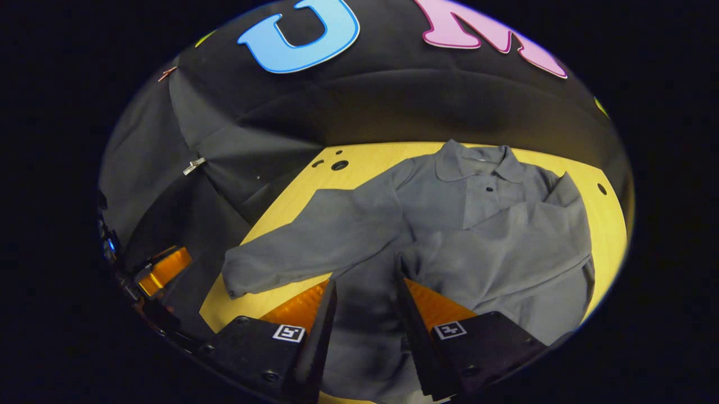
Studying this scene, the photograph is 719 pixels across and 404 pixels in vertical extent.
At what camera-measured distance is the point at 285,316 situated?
8.3cm

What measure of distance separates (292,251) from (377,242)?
15.0cm

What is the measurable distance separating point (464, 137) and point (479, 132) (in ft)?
0.163

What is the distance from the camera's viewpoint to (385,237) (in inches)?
10.76

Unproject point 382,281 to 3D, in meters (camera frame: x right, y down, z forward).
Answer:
(0.029, 0.112, 0.218)

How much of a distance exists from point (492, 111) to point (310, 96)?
1.519ft

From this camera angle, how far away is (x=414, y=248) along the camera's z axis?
232mm

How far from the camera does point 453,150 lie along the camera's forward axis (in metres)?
0.385

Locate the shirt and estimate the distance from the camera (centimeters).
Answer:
(460, 235), 22.5 centimeters

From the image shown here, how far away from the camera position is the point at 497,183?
285 mm

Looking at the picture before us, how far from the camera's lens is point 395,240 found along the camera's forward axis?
26.3cm

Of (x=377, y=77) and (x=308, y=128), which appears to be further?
(x=308, y=128)

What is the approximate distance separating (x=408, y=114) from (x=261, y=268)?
503mm

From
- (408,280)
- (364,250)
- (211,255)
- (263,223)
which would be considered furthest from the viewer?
(211,255)

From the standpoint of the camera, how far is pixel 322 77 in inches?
12.56

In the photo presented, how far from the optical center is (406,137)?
476 mm

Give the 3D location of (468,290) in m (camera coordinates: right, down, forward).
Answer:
(0.126, 0.111, 0.161)

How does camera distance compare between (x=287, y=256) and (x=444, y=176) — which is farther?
(x=444, y=176)
